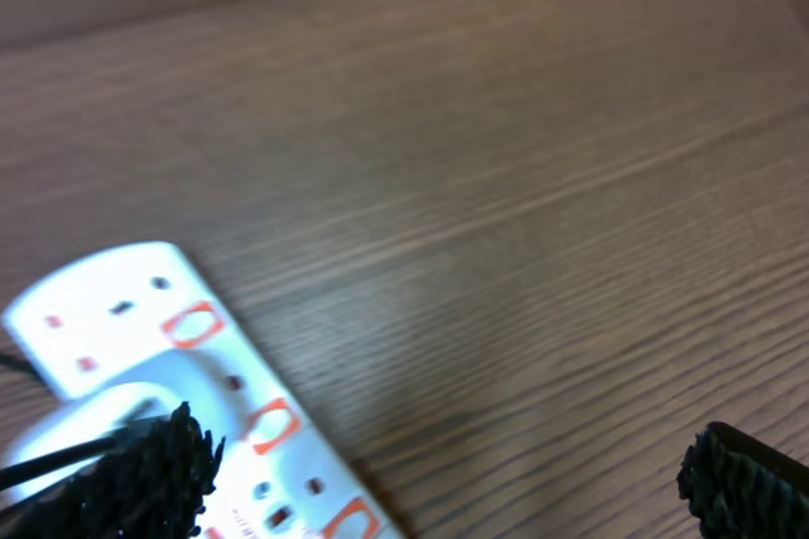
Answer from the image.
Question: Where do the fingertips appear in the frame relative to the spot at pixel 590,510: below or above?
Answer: above

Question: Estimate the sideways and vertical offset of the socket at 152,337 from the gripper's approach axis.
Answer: left: 5.1in, down: 1.5in

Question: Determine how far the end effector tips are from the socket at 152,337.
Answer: approx. 6.5in

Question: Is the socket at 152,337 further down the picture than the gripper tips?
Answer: no

